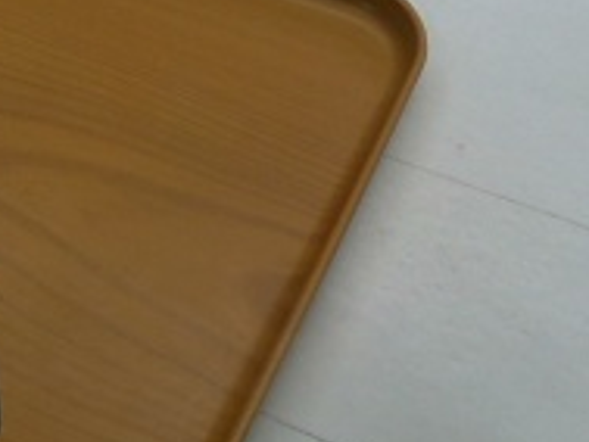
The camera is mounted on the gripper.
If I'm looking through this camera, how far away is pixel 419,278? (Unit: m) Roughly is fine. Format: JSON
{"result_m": 0.20}

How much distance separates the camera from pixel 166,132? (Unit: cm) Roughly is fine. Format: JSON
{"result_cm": 22}

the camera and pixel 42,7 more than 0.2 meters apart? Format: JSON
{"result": true}

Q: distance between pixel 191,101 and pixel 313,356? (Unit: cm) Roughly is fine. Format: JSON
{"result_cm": 10}

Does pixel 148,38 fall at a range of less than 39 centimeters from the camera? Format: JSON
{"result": true}

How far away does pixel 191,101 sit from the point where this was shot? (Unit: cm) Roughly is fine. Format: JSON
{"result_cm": 23}

